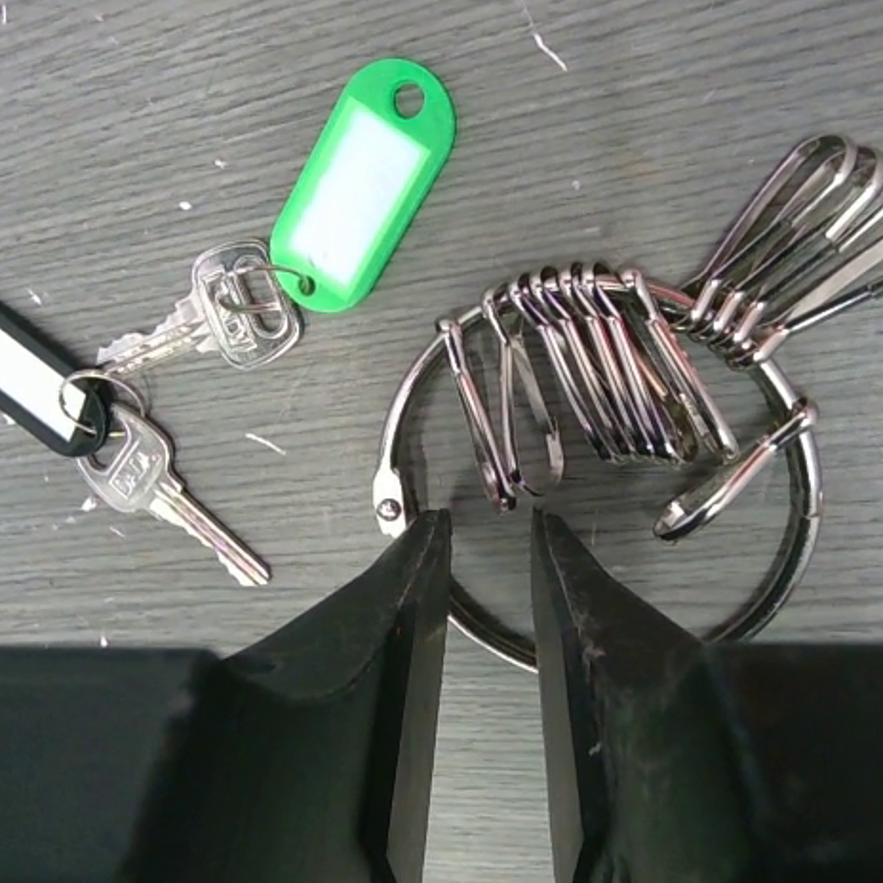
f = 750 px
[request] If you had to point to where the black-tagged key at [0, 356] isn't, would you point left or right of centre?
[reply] Right
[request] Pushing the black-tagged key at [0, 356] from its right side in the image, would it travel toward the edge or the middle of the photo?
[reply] The edge
